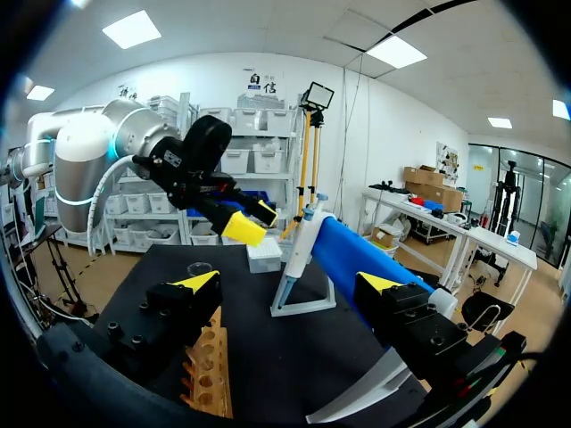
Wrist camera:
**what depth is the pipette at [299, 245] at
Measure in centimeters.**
The z-distance from the camera to the pipette at [299, 245] is 29.1 cm.

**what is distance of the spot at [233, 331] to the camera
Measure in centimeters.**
Looking through the camera, the spot at [233, 331] is about 33.6 cm away.

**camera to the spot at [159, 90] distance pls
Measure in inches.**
Looking through the camera, the spot at [159, 90] is about 66.2 in away.

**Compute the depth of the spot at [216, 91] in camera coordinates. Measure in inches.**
Seen from the camera, the spot at [216, 91] lies at a depth of 75.2 in.

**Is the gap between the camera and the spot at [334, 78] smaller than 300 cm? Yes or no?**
Yes

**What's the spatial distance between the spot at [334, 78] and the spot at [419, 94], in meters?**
The vector from the spot at [334, 78] to the spot at [419, 94] has a length of 1.756 m.

